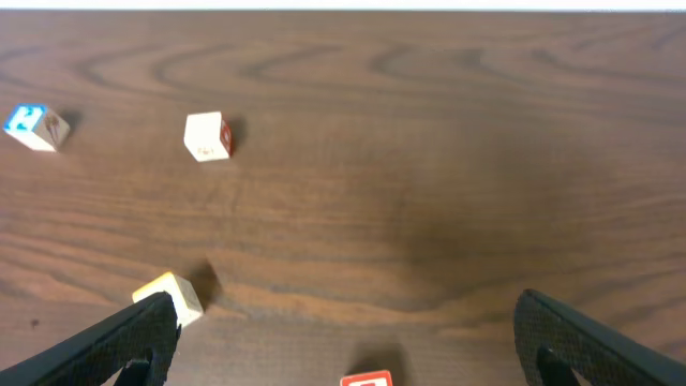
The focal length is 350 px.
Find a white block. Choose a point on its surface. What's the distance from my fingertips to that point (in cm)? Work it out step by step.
Where the fingertips would meet: pixel (338, 319), depth ≈ 9.5 cm
White block: pixel (208, 132), depth ≈ 29.8 cm
Forward = object depth - fingertip depth = 29.8 - 9.5 = 20.3 cm
Right of the fingertips ≈ -11.2 cm
Down from the fingertips ≈ -8.5 cm
Distance = sqrt(forward^2 + right^2 + down^2) = sqrt(20.3^2 + (-11.2)^2 + (-8.5)^2) = 24.7 cm
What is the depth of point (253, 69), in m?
0.371
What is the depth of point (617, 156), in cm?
29.7
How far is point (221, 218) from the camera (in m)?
0.292
